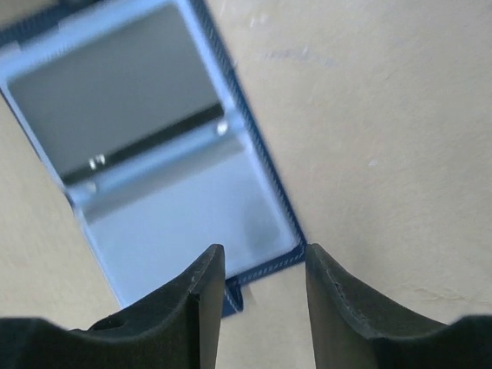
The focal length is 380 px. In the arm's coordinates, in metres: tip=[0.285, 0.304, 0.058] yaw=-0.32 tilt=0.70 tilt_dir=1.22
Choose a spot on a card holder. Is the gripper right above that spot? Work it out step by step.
Card holder: pixel (111, 73)
Spot straight below the gripper: (262, 224)
Offset right in the picture ~ -0.072 m
Offset up in the picture ~ 0.073 m
Picture right, in the arm's axes = (cos(yaw), sin(yaw)) = (cos(-0.32), sin(-0.32)) = (0.949, -0.315)
Picture up, in the arm's axes = (-sin(yaw), cos(yaw)) = (0.315, 0.949)
Move = offset right * picture right + offset up * picture up = -0.072 * (0.949, -0.315) + 0.073 * (0.315, 0.949) = (-0.045, 0.092) m
Target = tip + move = (0.285, 0.304) + (-0.045, 0.092) = (0.240, 0.396) m
Length of the move = sqrt((-0.045)**2 + 0.092**2) = 0.102 m
Lined up (within 0.02 m)? 0.102 >= 0.02, so no
